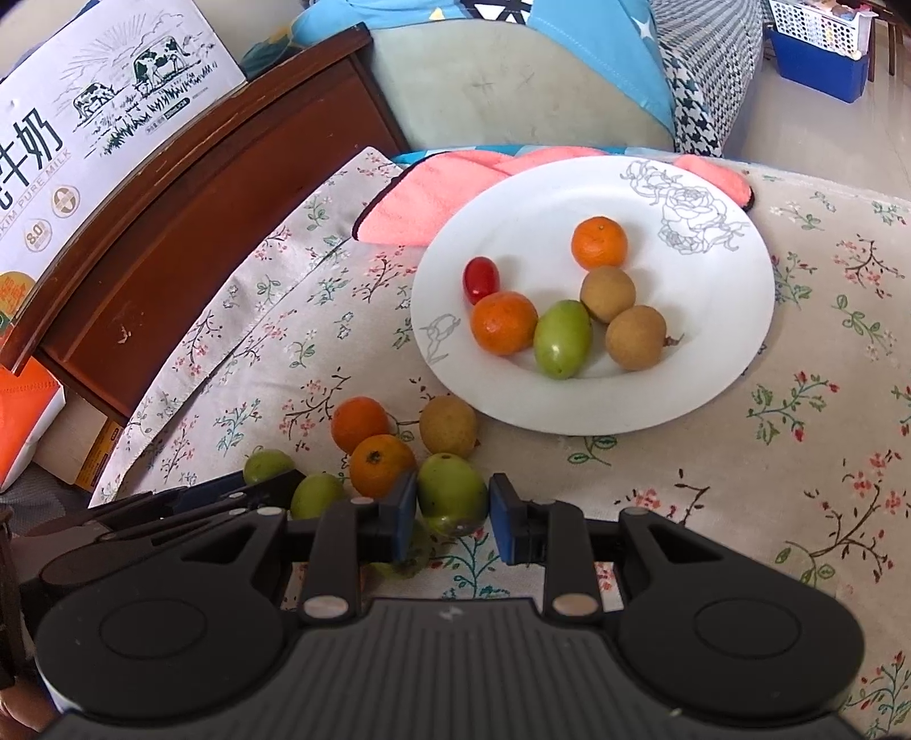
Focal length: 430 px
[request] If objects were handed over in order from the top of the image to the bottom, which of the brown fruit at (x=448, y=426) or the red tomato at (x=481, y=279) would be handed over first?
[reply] the red tomato
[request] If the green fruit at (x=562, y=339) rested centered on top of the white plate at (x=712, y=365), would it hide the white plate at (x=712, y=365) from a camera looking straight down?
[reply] no
